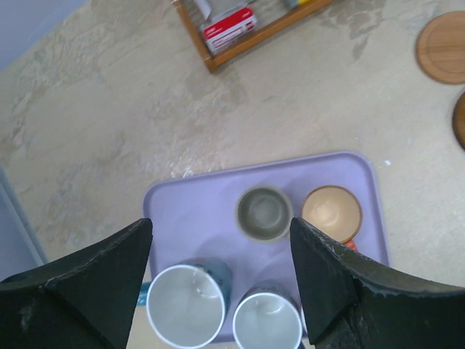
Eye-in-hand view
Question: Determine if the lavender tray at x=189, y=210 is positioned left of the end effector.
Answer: Yes

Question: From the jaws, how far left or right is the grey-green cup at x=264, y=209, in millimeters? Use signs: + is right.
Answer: 45

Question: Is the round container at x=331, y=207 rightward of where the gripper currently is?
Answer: Yes

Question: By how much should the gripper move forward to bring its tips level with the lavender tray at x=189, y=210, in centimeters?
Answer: 14.8

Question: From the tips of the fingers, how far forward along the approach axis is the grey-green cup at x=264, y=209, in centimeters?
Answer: 13.5

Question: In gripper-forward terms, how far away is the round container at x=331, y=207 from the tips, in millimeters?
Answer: 100

